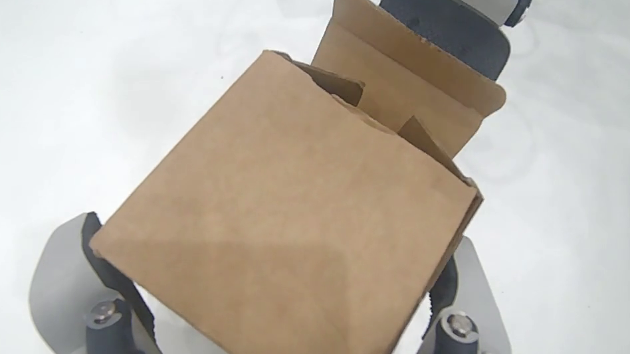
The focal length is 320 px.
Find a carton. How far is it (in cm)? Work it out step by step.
Pixel: (290, 238)
Edge pixels: (213, 105), (437, 275)
Span in the image = √((437 - 213)² + (275 - 105)²) = 281 px
True span ≈ 8.6 cm
Depth = focal length × true span / span in the image = 320 × 8.6 / 281 = 9.8 cm
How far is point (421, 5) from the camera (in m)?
0.128
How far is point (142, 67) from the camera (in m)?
0.195
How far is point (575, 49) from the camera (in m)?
0.262
